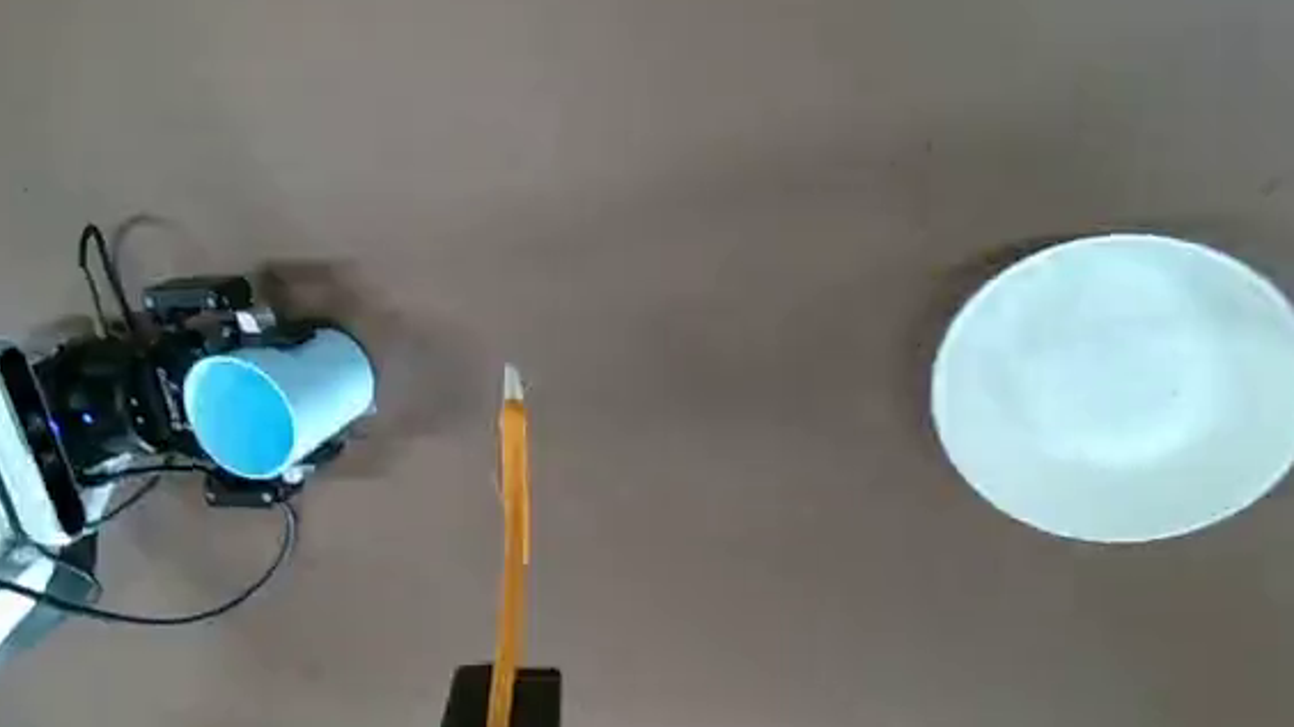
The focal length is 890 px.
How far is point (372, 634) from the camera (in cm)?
62.1
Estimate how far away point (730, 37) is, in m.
0.383
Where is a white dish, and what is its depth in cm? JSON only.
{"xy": [1113, 379], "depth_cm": 35.2}
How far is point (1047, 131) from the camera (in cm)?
34.3
